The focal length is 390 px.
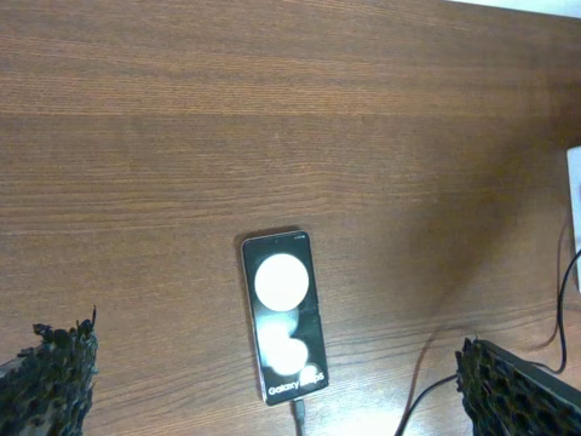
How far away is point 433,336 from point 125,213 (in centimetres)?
36.4

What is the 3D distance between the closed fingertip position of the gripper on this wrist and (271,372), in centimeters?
31.3

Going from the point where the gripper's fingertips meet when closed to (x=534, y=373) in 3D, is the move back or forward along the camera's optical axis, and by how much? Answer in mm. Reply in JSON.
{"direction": "back", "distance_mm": 21}

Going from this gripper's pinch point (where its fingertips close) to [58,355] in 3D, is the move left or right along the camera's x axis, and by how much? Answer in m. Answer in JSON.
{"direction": "left", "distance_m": 0.048}

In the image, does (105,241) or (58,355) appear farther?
(105,241)

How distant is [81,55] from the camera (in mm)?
344

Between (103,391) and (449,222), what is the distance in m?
0.41

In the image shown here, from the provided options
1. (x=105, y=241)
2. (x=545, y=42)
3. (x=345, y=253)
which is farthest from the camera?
(x=545, y=42)

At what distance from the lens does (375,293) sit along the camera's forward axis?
1.431 feet

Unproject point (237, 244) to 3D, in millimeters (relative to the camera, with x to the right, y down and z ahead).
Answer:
(-52, 25, 385)

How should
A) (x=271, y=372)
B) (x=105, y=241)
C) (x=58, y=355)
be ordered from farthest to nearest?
(x=271, y=372), (x=105, y=241), (x=58, y=355)

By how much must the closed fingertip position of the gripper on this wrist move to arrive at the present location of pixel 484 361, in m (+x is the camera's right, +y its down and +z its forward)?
(0.048, 0.000, -0.002)

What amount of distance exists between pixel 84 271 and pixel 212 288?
0.11 metres

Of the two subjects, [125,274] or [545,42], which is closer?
[125,274]

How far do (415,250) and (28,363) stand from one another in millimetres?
430

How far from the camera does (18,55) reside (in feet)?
1.07

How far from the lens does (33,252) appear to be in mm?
324

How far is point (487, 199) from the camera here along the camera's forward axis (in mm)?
500

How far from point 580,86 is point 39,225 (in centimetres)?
71.0

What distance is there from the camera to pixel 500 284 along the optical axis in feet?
1.64

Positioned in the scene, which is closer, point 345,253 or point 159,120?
point 159,120

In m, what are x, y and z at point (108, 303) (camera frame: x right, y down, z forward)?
(-0.160, 0.075, 0.342)

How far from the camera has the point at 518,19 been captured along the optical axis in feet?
1.76

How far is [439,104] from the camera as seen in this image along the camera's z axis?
48.2cm

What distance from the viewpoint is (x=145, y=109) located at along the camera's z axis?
36.1 centimetres

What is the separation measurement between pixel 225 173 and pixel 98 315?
6.73 inches

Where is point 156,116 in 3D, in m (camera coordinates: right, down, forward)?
(-0.125, -0.094, 0.364)
